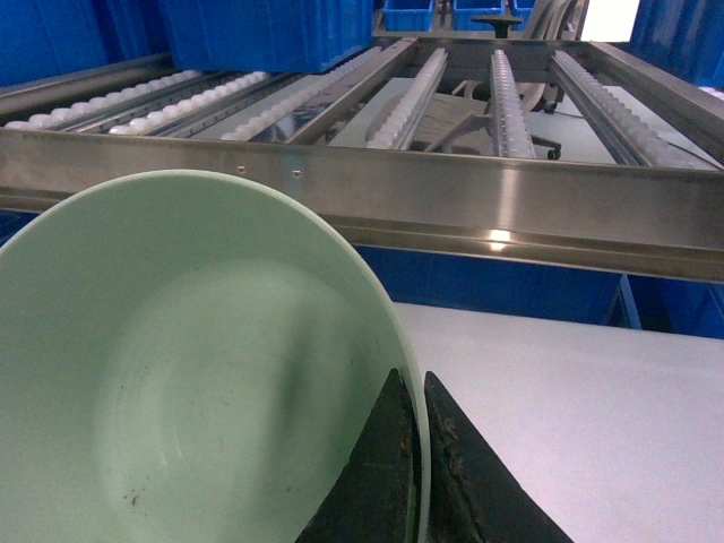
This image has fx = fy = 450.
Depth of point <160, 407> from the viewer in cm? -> 13.7 cm
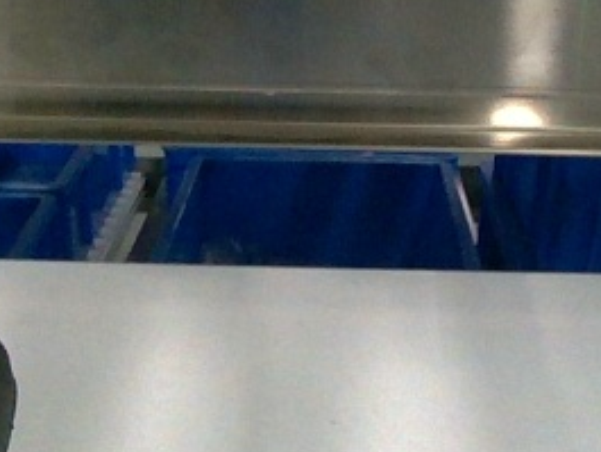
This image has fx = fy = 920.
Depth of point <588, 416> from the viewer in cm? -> 44.7 cm
